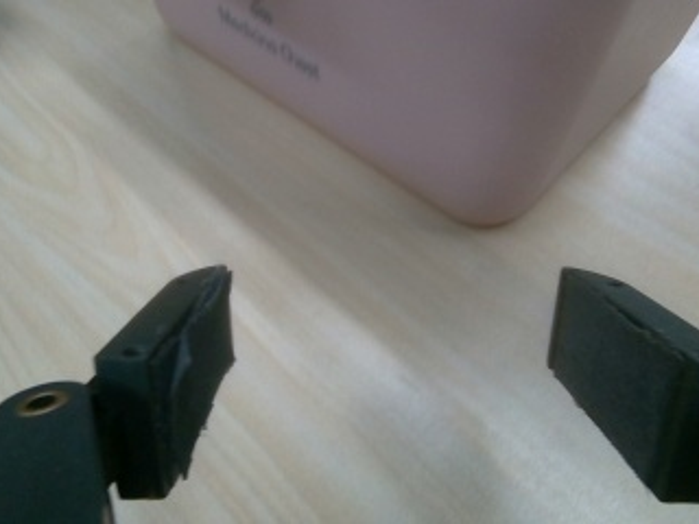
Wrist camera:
camera-nearest of pixel column 614, row 402 and the box at pixel column 453, row 88: Pixel column 614, row 402
pixel column 490, row 308 camera range: 0.15 m
measured depth of pixel column 263, row 359: 0.15 m
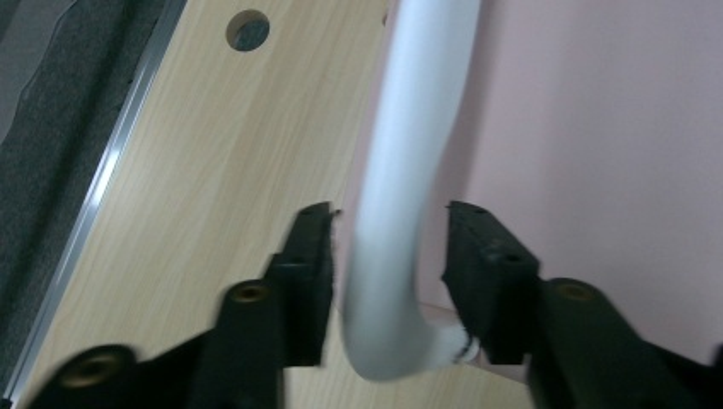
camera-nearest of pixel column 379, row 207 and pixel column 283, row 225: Pixel column 379, row 207
pixel column 270, row 244 camera range: 0.35 m
measured depth of the white bar at pixel column 401, row 171: 0.09 m
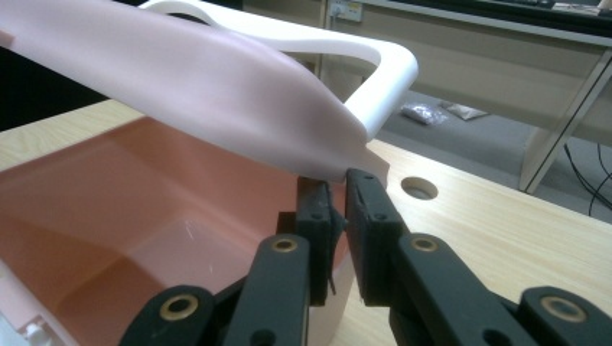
camera-nearest of the pink lid at pixel column 217, row 80 and pixel column 575, row 25: The pink lid at pixel column 217, row 80
pixel column 210, row 75 camera range: 0.08 m
measured depth of pixel column 484, row 32: 1.26 m
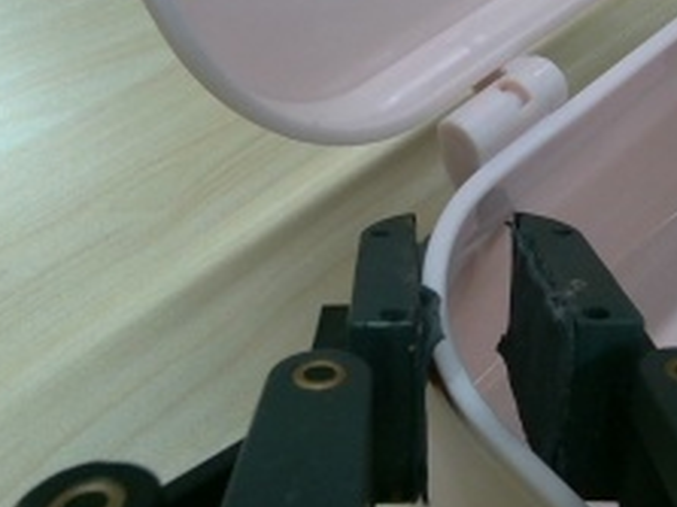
camera-nearest of pixel column 636, row 34 and pixel column 256, row 353: Pixel column 256, row 353
pixel column 34, row 192 camera range: 0.25 m
measured depth of pixel column 250, row 229: 0.24 m
